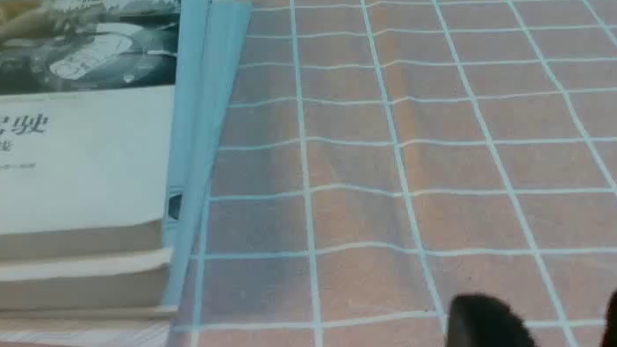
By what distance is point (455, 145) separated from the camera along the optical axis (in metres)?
0.392

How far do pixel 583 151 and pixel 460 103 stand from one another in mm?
68

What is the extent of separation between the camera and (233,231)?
346 millimetres

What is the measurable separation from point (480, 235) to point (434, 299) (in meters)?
0.043

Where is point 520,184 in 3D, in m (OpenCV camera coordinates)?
(0.095, 0.005, 0.366)

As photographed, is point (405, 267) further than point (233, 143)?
No

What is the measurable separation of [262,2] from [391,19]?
0.295 ft

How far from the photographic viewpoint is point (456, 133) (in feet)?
1.308

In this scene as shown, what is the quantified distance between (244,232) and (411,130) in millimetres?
110

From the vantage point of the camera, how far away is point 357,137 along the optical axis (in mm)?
401

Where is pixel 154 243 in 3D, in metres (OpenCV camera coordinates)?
(-0.055, 0.025, 0.282)

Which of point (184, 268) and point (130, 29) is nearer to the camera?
point (184, 268)

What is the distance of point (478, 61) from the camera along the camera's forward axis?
1.494ft

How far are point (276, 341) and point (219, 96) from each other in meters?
0.158

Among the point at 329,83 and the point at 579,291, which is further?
the point at 329,83

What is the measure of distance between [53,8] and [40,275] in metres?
0.193

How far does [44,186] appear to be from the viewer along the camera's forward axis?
0.972 feet

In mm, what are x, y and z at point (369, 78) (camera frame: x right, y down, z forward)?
(34, -53, 445)

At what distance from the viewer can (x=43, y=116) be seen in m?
0.335

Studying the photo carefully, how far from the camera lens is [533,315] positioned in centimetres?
30.4

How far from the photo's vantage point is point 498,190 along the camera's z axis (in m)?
0.363
